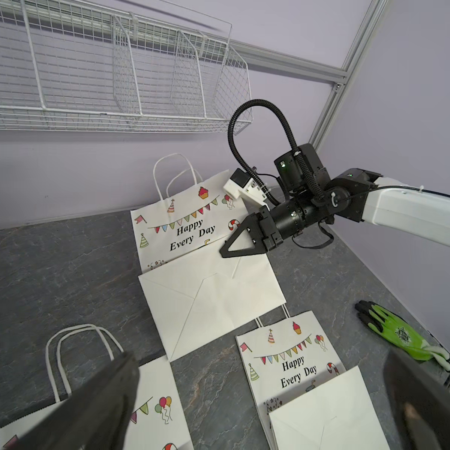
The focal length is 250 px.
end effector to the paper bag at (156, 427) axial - 0.14 m
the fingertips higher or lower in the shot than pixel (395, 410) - Higher
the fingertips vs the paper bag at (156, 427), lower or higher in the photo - Higher
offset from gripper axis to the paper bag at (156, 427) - Left by 0.14 m / down by 0.33 m
